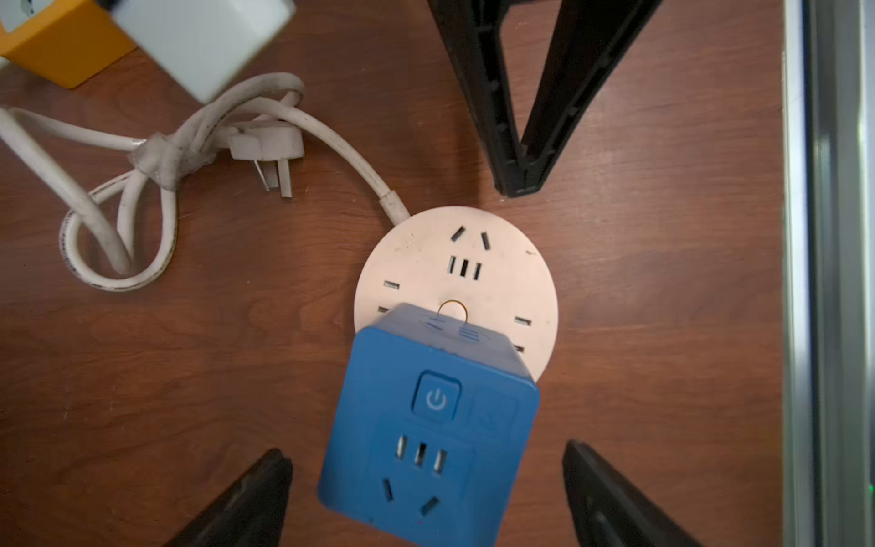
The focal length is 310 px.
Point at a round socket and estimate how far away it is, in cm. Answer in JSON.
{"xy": [473, 255], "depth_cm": 16.9}
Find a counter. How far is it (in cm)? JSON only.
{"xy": [190, 354], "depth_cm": 19.8}
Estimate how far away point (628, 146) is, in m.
0.182
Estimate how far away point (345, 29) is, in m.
0.182
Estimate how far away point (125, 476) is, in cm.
20.3
